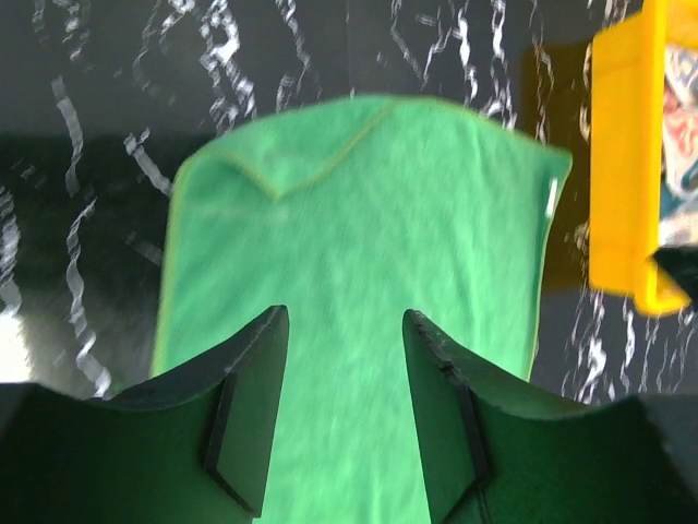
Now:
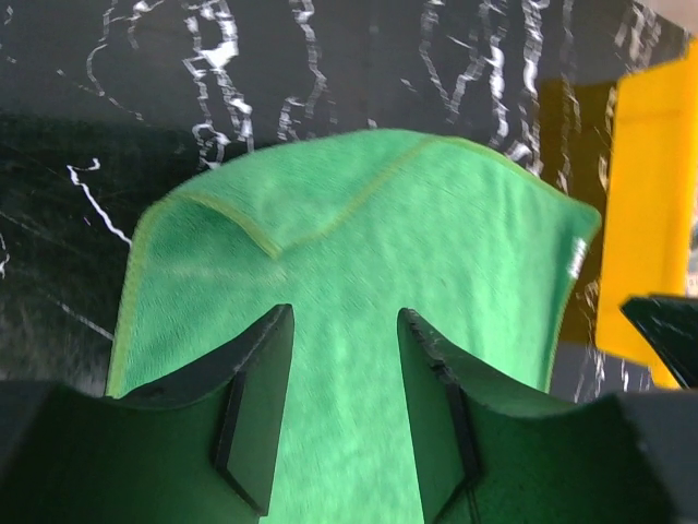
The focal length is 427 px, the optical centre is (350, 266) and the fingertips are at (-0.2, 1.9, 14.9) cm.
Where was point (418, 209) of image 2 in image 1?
[397, 160]
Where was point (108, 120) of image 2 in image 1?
[151, 104]
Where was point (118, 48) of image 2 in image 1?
[154, 53]
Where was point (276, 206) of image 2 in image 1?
[275, 160]
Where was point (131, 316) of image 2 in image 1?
[174, 245]
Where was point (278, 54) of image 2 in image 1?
[271, 45]
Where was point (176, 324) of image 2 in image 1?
[206, 251]
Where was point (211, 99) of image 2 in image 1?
[221, 83]
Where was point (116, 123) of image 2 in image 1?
[156, 106]
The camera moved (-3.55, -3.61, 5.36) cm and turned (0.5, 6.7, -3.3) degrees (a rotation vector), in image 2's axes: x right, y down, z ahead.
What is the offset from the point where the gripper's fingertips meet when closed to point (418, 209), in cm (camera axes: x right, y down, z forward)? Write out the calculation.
In image 1: (397, 160)
Lens distortion: small
With the camera's turn undone = (397, 160) rotated by (-0.5, -6.7, 3.3) degrees = (353, 166)
Shift in x = 353 - 418 = -65 px
Pixels from centre = 353 - 350 = 3 px
Depth = (focal length * move right - pixels from centre * move ahead) / shift = (427 * (-3.55) - 3 * 5.36) / (-65) = (-1515.85 - 16.08) / (-65) = -1531.93 / (-65) = 23.6 cm
Right of the camera = (x - centre x) * depth / focal length = (418 - 350) * 23.6 / 427 = 3.8 cm
Down from the camera = (y - centre y) * depth / focal length = (209 - 266) * 23.6 / 427 = -3.2 cm
From the fingertips = (right, down, depth) - fingertips = (3.8, -3.2, 23.6) - (-0.2, 1.9, 14.9) = (4.0, -5.1, 8.7) cm
If I closed now, would that point be between the fingertips? no
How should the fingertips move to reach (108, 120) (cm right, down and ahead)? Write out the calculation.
In image 1: (151, 104)
Lens distortion: small
With the camera's turn undone = (151, 104) rotated by (-0.5, -6.7, 3.3) degrees = (98, 85)
Shift in y = 85 - 120 = -35 px
Pixels from centre = 85 - 266 = -181 px
Depth = (focal length * move down - pixels from centre * move ahead) / shift = (427 * (-3.61) - (-181) * 5.36) / (-35) = (-1541.47 - (-970.16)) / (-35) = -571.31 / (-35) = 16.3 cm
Right of the camera ~ -9.4 cm
Down from the camera ~ -5.6 cm
From the fingertips = (right, down, depth) - fingertips = (-9.4, -5.6, 16.3) - (-0.2, 1.9, 14.9) = (-9.2, -7.5, 1.4) cm
If I closed now, would that point be between the fingertips? no
